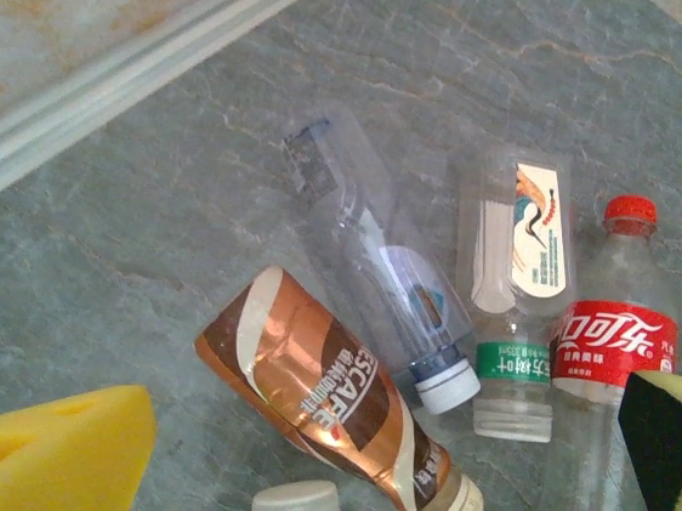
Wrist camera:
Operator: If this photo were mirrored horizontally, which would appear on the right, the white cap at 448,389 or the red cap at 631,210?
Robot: The white cap
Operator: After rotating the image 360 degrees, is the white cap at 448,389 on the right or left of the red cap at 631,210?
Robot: Left
